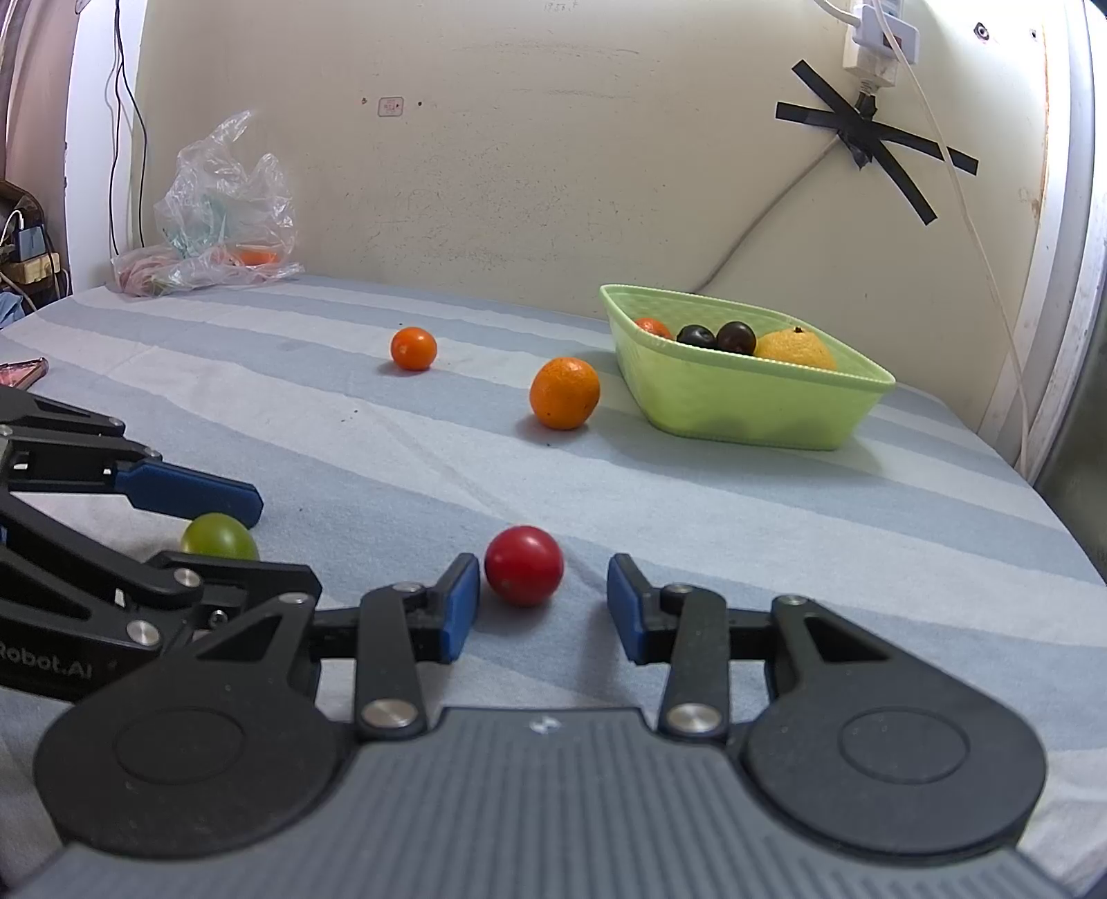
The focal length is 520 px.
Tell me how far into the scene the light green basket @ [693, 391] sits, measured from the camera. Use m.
around 0.249 m
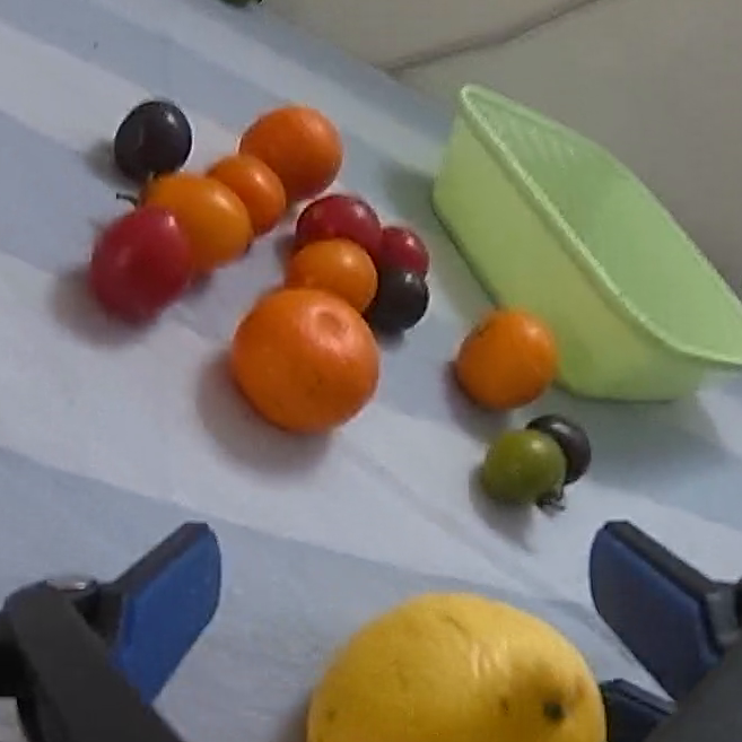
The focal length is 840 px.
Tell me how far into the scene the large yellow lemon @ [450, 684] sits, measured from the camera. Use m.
around 0.150 m
